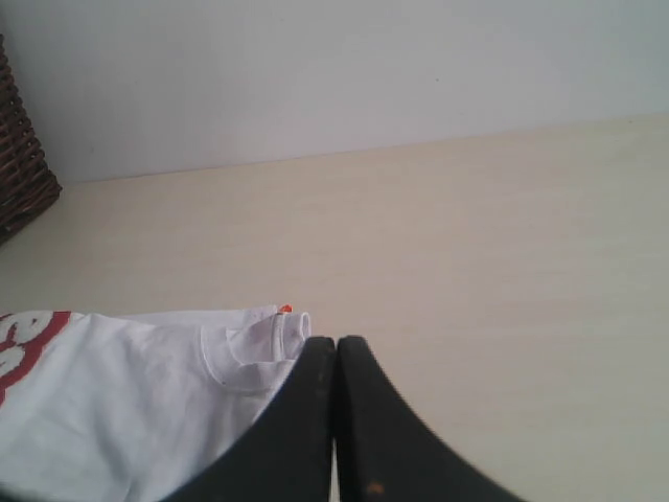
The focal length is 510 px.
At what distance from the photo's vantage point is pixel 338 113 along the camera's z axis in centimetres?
63.5

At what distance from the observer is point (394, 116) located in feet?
2.093

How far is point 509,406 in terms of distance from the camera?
326mm

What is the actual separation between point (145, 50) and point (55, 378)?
380mm

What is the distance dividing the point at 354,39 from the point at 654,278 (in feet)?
1.254

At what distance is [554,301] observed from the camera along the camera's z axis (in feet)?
1.310

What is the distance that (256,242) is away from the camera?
20.21 inches

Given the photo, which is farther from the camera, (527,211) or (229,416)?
(527,211)

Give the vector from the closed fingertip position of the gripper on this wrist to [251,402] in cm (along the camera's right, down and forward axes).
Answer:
(-5.5, 7.9, 21.8)

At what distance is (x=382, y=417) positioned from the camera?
82 mm

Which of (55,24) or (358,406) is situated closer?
(358,406)

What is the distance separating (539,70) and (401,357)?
41.5 centimetres

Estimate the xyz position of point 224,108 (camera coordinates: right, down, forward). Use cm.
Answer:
(-13.2, -14.7, 62.8)

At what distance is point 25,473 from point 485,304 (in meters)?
0.327

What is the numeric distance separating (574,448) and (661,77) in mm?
505

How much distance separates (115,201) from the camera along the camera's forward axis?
0.622 meters

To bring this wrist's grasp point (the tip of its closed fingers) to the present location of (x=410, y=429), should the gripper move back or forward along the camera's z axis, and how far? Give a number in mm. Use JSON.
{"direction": "back", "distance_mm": 41}

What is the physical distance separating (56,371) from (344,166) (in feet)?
1.248

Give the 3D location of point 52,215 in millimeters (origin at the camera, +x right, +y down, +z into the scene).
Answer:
(-329, -16, 610)

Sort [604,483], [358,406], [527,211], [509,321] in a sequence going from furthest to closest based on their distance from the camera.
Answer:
[527,211], [509,321], [604,483], [358,406]

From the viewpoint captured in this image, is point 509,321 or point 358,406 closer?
point 358,406

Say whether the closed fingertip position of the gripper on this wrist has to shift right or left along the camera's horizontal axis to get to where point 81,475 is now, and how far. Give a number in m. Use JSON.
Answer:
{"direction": "left", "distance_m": 0.149}

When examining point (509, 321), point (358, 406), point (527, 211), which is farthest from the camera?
point (527, 211)

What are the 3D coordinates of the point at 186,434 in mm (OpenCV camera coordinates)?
(-91, 127, 322)

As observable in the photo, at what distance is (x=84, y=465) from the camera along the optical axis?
0.308 m

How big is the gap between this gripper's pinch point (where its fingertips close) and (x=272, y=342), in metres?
0.255

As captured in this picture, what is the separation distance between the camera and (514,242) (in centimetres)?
46.8
